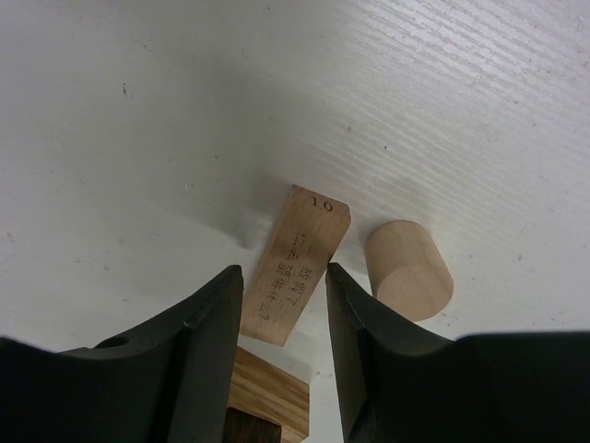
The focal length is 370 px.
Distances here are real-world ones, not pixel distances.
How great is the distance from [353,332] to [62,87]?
13.1 centimetres

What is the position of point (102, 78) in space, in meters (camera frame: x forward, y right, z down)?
(0.127, -0.069, -0.051)

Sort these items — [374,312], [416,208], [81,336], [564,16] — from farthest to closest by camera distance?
[81,336], [416,208], [564,16], [374,312]

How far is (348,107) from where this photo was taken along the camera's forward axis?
12.9 centimetres

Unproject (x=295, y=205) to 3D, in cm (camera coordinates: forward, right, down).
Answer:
(13.9, -0.1, -0.7)

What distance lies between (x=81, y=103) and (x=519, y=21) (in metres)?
0.152

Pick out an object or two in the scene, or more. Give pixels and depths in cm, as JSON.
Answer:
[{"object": "flat light-tan wood block", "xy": [304, 240], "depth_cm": 14.6}, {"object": "short wooden cylinder", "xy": [410, 271], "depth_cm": 12.9}]

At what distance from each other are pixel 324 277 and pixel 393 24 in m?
0.105

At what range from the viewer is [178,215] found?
0.154 metres

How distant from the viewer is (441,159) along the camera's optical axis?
0.138m

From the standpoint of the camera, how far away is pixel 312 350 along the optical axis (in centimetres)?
19.3

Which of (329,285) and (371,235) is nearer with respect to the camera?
(329,285)

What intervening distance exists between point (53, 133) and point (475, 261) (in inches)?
7.15

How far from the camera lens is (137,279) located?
173mm

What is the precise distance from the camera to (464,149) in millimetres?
135

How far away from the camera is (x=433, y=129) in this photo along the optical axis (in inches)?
5.21

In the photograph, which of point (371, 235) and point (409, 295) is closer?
point (409, 295)

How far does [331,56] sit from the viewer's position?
0.398 feet
